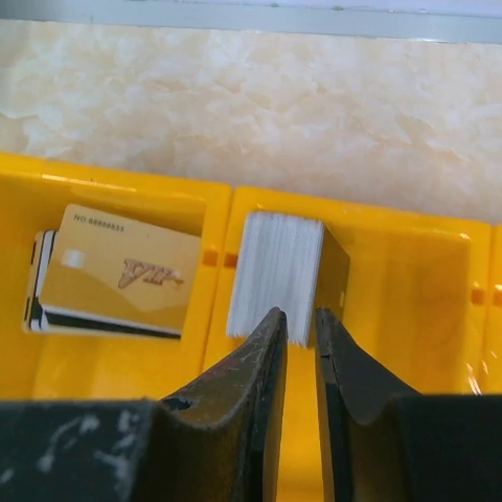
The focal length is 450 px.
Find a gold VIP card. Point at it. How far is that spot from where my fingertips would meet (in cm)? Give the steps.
Where the fingertips would meet: at (301, 316), depth ≈ 14.9 cm
Gold VIP card: at (120, 272), depth ≈ 23.9 cm
Ahead = object depth - fingertip depth = 23.9 - 14.9 = 9.0 cm
Right of the fingertips ≈ -9.8 cm
Down from the fingertips ≈ -1.1 cm
Straight-line distance = sqrt(ahead^2 + right^2 + down^2) = sqrt(9.0^2 + (-9.8)^2 + (-1.1)^2) = 13.4 cm
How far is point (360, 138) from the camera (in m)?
0.290
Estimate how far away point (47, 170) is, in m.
0.203
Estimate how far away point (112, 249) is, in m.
0.238
